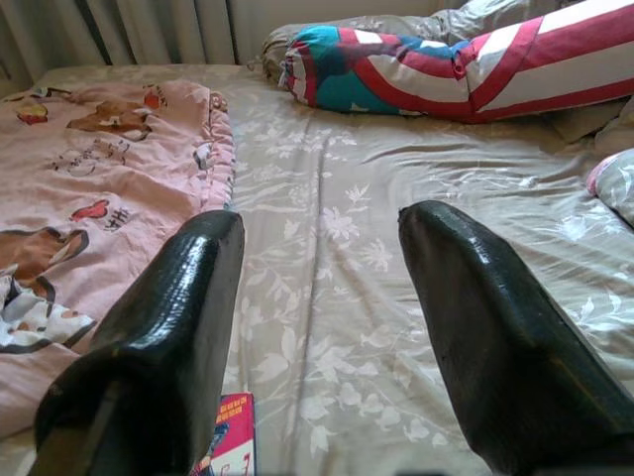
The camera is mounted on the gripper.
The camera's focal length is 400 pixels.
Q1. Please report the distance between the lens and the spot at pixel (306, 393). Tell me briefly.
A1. It's roughly 43.8 centimeters from the lens.

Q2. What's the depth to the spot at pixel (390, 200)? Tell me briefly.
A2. 73.9 centimeters from the camera.

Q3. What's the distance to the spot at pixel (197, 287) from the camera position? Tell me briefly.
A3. It's 6.4 centimeters away.

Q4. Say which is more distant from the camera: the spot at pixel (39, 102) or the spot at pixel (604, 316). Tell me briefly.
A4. The spot at pixel (39, 102) is deeper.

